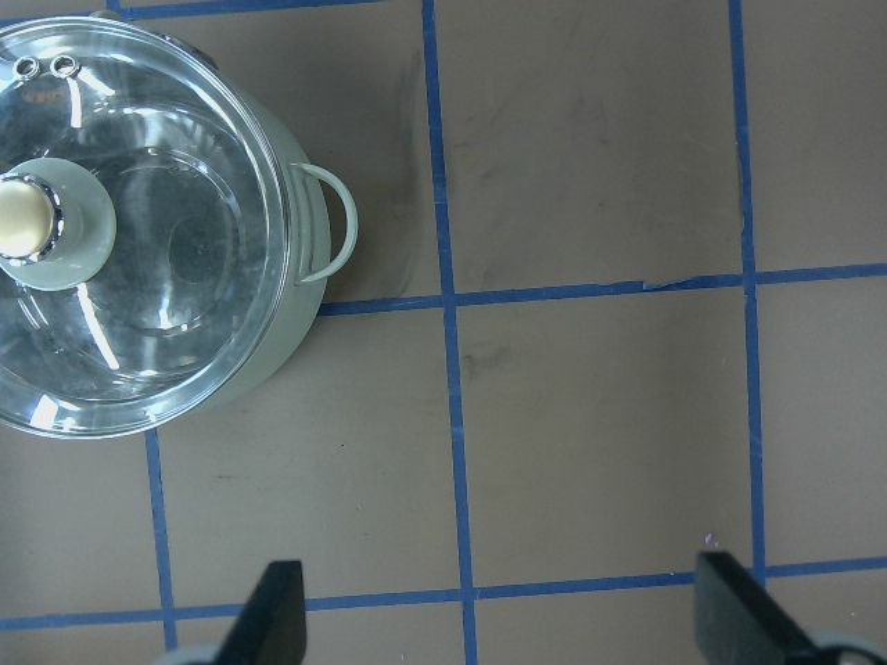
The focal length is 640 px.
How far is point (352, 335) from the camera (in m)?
0.503
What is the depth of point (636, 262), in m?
0.499
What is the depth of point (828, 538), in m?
0.514
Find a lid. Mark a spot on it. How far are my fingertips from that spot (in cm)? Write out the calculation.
Where the fingertips would meet: pixel (495, 569), depth ~ 16.0 cm
Lid: pixel (146, 238), depth ~ 45.1 cm
Ahead = object depth - fingertip depth = 45.1 - 16.0 = 29.1 cm
Right of the fingertips ~ -22.6 cm
Down from the fingertips ~ -12.3 cm
Straight-line distance = sqrt(ahead**2 + right**2 + down**2) = sqrt(29.1**2 + (-22.6)**2 + (-12.3)**2) = 38.8 cm
